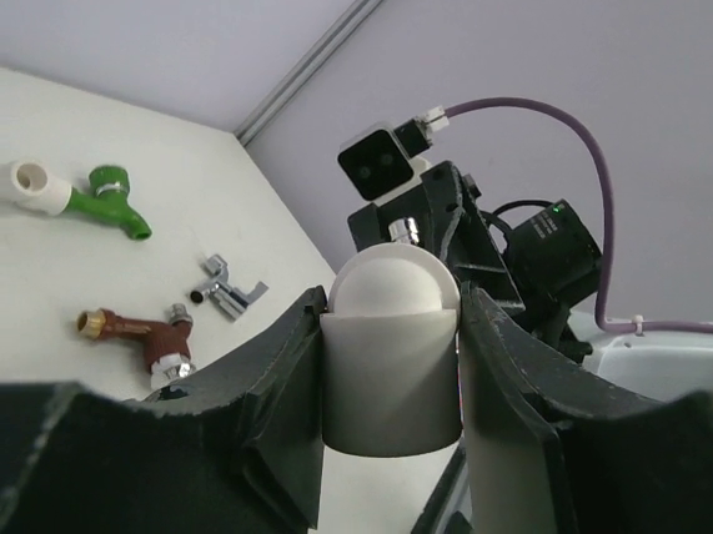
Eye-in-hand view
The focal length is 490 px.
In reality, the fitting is 3 cm wide.
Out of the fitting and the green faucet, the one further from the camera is the green faucet.
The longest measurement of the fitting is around 5 cm.
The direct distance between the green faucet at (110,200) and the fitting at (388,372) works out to 51 cm.
